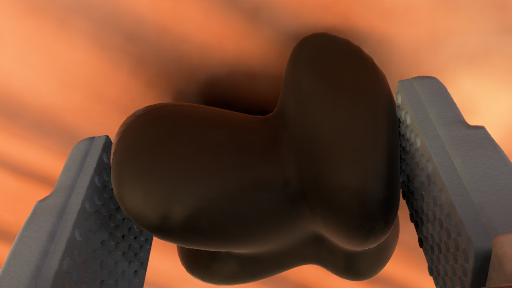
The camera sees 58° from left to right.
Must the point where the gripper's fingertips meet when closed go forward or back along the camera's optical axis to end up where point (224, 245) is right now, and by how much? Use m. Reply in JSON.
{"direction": "back", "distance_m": 0.020}

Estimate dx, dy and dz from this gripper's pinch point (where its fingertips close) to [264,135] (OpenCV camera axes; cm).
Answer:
(0.1, -0.7, -0.6)

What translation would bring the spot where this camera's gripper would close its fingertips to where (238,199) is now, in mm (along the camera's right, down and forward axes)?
(-6, 8, -24)

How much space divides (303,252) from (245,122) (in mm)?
43

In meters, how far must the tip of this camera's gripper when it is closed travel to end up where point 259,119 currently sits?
0.01

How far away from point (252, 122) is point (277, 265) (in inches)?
1.72

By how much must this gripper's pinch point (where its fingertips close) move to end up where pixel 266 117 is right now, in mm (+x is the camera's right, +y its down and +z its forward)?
(2, -12, 6)

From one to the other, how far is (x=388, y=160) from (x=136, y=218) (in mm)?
59

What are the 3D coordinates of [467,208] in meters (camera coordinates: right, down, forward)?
(0.037, 0.011, 0.081)

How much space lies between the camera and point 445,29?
0.14 m

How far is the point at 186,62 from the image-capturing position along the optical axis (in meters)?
0.14

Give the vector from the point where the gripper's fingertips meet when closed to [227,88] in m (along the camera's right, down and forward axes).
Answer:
(-0.011, -0.023, 0.019)

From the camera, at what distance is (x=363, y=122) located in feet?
0.35

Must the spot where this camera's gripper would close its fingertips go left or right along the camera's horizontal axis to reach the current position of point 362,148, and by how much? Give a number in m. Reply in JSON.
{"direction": "right", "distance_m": 0.023}

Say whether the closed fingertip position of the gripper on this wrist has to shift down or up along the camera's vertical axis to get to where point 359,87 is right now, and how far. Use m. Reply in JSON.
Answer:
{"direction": "up", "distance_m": 0.019}

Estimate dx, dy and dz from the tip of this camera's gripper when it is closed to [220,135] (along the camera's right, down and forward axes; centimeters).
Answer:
(-1.1, -0.7, -1.5)

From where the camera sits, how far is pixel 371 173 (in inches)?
4.00

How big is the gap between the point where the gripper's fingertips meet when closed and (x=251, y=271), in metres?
0.03

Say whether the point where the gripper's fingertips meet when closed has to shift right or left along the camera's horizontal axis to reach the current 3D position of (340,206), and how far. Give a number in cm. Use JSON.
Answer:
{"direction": "right", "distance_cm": 1.7}

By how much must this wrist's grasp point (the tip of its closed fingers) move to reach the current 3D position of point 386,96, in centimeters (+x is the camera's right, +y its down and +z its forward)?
(3.1, -1.7, -1.6)
